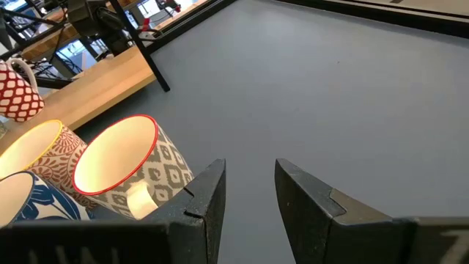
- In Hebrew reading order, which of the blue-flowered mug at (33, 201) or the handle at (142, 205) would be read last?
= the blue-flowered mug
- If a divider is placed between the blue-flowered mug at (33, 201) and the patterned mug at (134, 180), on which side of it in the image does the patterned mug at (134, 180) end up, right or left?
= right
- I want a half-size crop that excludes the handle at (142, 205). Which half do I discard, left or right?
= left
